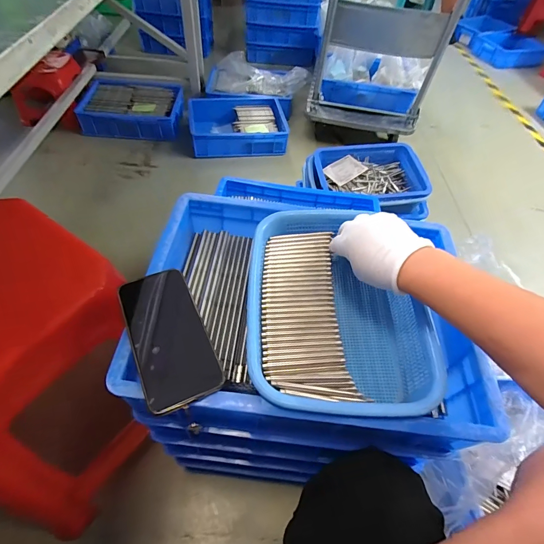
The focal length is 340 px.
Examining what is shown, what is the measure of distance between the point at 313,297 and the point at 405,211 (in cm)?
66.1

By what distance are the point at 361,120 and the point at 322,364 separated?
1282 mm

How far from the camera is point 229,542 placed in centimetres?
66.5

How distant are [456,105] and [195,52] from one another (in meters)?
1.32

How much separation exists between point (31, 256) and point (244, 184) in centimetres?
51.5

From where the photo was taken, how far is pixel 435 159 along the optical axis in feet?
4.77

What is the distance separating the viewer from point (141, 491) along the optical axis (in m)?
0.67

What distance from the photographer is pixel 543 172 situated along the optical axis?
60.48 inches

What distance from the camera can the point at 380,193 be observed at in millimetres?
994

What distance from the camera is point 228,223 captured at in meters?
0.54

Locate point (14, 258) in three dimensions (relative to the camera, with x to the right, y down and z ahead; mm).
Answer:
(-369, -19, 489)

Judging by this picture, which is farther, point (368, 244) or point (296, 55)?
point (296, 55)

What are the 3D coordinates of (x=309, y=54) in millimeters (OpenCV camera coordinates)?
(212, -1227, 1925)

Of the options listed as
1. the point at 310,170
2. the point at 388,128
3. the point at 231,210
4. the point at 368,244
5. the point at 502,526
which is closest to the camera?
the point at 502,526

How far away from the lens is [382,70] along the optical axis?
4.511ft

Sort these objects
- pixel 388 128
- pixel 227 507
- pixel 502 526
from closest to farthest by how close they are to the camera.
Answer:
pixel 502 526 → pixel 227 507 → pixel 388 128

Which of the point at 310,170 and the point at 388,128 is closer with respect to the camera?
the point at 310,170

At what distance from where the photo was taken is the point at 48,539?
58.5cm

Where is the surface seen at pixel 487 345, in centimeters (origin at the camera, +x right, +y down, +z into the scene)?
(19.5, 6.6, 30.8)

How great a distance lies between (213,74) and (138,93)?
14.63 inches

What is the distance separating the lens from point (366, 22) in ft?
3.78

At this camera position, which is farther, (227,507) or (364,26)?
(364,26)

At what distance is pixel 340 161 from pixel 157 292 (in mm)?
803
